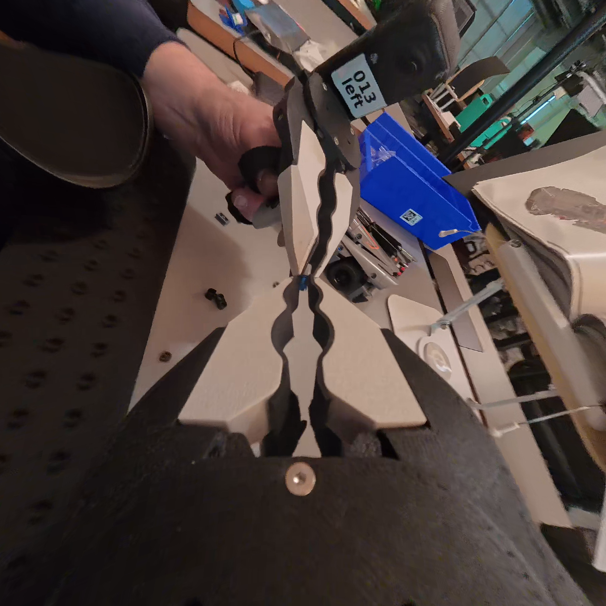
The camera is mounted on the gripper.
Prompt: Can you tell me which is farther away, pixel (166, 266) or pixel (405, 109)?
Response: Pixel (405, 109)

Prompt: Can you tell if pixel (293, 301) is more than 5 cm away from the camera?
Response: Yep

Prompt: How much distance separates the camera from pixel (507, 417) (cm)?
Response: Roughly 47.2 cm

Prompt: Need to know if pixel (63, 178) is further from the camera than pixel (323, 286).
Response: Yep

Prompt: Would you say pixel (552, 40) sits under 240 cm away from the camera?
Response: Nope

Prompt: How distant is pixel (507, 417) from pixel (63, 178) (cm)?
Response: Roughly 68.3 cm

